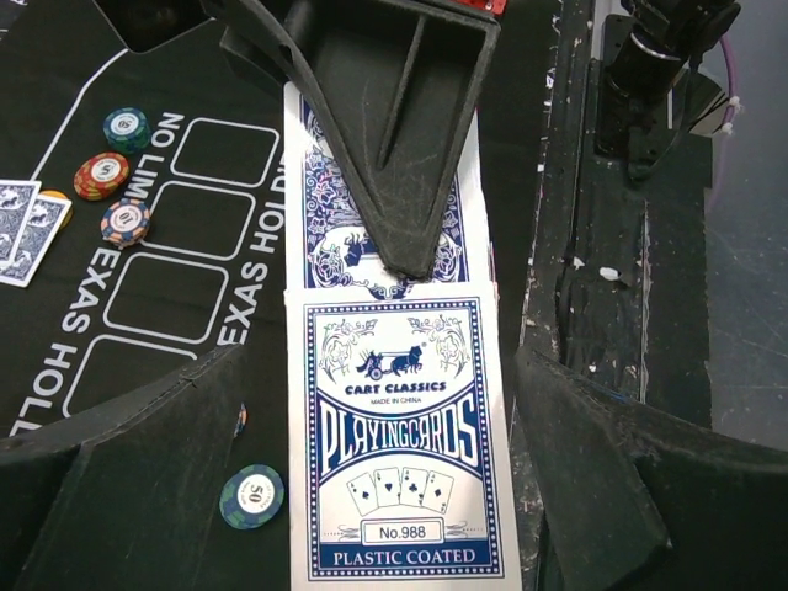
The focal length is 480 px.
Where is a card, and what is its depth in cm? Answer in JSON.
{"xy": [47, 212], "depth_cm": 43.9}
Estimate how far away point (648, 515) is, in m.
0.066
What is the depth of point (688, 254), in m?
0.437
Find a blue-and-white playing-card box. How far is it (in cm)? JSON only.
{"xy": [403, 504], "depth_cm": 13.4}
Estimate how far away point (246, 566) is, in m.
0.337
